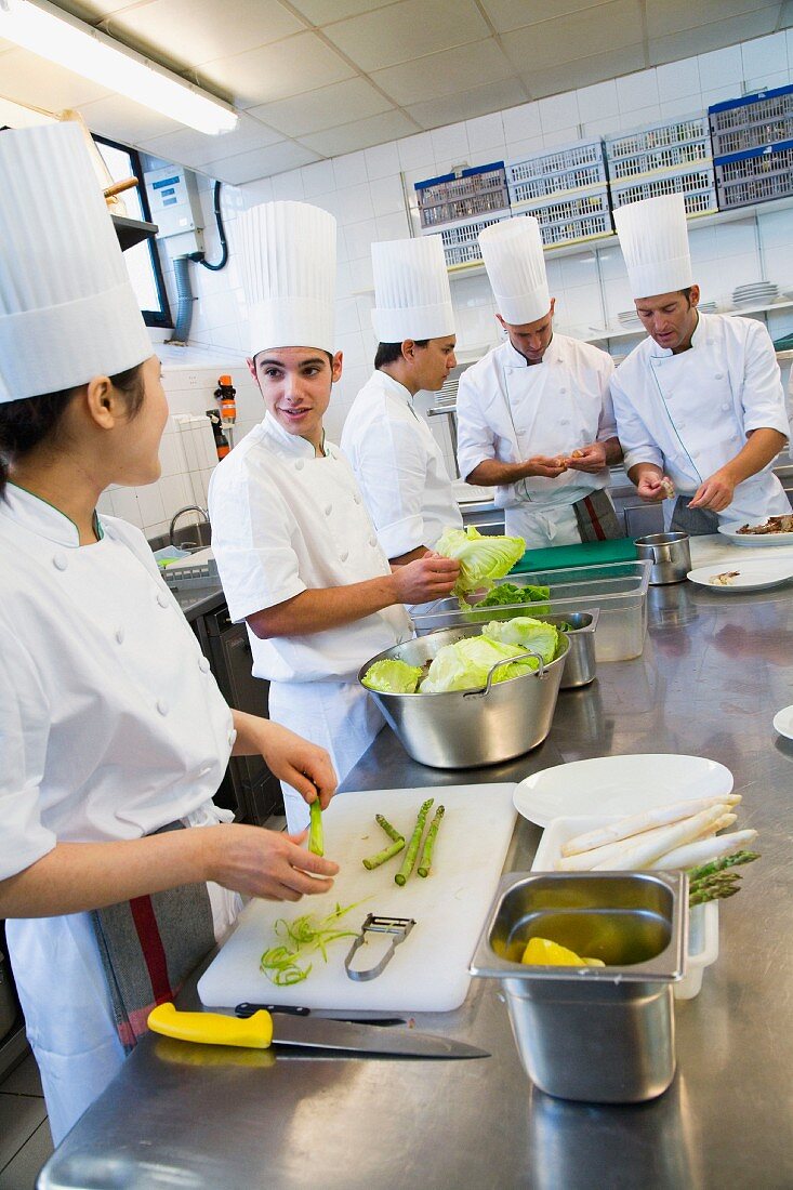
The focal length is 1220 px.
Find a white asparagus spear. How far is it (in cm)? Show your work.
Pixel: (629, 843)
Endpoints: (557, 869), (734, 814)
Apparent size = sqrt((734 - 557)^2 + (869 - 814)^2) = 185 px
True size: about 18.1 cm
Depth = focal length * true size / apparent size = 1220 * 18.1 / 185 = 119.4 cm
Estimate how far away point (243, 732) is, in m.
1.572
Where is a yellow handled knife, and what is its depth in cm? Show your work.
Pixel: (304, 1034)
Endpoints: (149, 1020), (487, 1054)
Apparent size = sqrt((487 - 149)^2 + (1054 - 1020)^2) = 340 px
True size: about 31.7 cm
Depth = focal length * true size / apparent size = 1220 * 31.7 / 340 = 113.7 cm
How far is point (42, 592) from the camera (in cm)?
126.9
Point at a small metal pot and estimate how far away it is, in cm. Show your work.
Pixel: (592, 1001)
Endpoints: (572, 872), (611, 1101)
Apparent size = sqrt((611 - 572)^2 + (1101 - 872)^2) = 232 px
True size: about 19.0 cm
Depth = focal length * true size / apparent size = 1220 * 19.0 / 232 = 99.9 cm
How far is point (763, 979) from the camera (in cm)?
111.8
